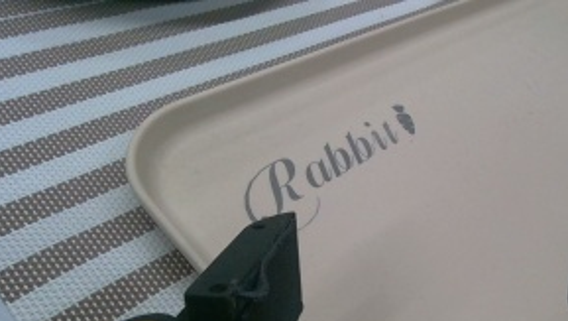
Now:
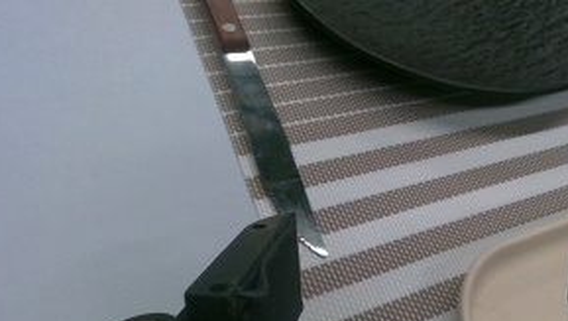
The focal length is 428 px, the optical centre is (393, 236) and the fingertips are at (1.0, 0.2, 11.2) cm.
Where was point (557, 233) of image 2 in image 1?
[250, 92]
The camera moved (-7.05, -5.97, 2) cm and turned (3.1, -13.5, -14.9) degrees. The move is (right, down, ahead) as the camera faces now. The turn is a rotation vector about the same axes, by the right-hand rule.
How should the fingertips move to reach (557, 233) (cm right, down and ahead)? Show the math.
In image 1: (250, 92)
Lens distortion: small
Without the rotation = (250, 92) rotated by (-3.1, 13.5, 14.9) degrees = (392, 105)
Shift in x = 392 − 557 = -165 px
Pixels from centre = 392 − 393 = -1 px
Depth = (focal length × move right − pixels from centre × move ahead) ÷ shift = (428 × (-7.05) − (-1) × 2) ÷ (-165) = (-3017.4 − (-2)) ÷ (-165) = -3015.4 ÷ (-165) = 18.3 cm
Right of the camera = (x − centre x) × depth ÷ focal length = (557 − 393) × 18.3 ÷ 428 = 7.0 cm
Down from the camera = (y − centre y) × depth ÷ focal length = (233 − 236) × 18.3 ÷ 428 = -0.1 cm
Offset = (right, down, depth) − fingertips = (7.0, -0.1, 18.3) − (1.0, 0.2, 11.2) = (6.0, -0.3, 7.1) cm
Between the fingers? no
